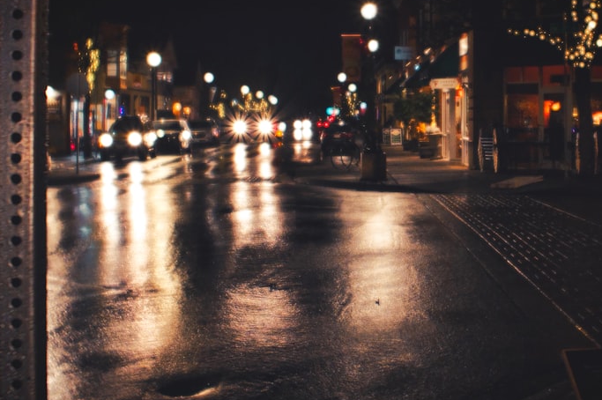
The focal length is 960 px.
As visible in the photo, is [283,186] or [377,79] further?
[377,79]

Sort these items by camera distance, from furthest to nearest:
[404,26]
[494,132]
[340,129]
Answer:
[404,26] > [340,129] > [494,132]

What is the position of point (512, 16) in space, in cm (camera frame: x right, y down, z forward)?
(676, -587, 3063)

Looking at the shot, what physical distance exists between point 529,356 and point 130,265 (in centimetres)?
604

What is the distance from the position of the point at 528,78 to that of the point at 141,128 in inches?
661

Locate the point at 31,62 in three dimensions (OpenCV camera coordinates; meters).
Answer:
(-0.45, -0.23, 1.62)

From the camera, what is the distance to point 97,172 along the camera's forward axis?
3104cm

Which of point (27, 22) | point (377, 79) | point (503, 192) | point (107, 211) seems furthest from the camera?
point (377, 79)

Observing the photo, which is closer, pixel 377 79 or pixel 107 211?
pixel 107 211

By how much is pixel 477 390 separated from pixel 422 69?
32282 mm

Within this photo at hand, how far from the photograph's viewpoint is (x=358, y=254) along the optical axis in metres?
12.8

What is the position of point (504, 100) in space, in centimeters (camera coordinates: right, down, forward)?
(667, -328, 3137)

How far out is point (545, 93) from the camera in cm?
3069

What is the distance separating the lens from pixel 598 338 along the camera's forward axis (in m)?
7.77

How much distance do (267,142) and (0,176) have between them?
71668 millimetres

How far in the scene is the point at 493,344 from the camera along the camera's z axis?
7790 mm

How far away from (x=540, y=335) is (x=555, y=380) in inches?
58.6

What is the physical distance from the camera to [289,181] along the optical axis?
1092 inches

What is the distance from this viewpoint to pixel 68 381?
22.2ft

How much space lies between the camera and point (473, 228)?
15.6 metres

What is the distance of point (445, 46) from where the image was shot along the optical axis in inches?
1462

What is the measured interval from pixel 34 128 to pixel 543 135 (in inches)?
1183

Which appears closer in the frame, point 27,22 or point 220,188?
point 27,22
